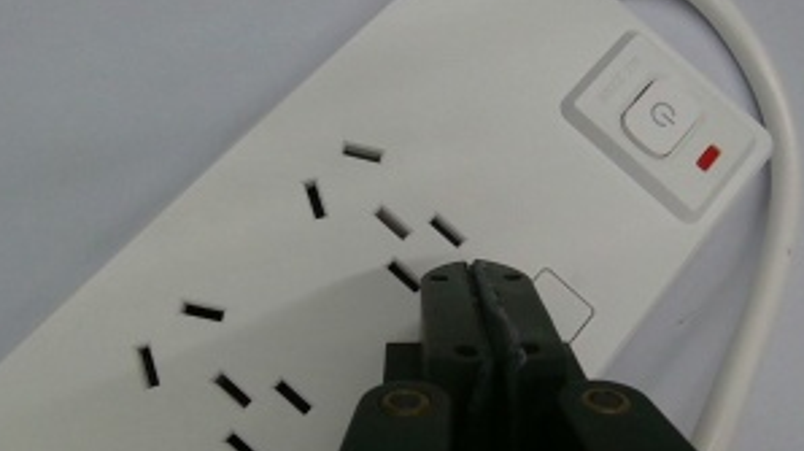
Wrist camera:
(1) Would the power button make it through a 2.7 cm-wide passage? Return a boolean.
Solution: True
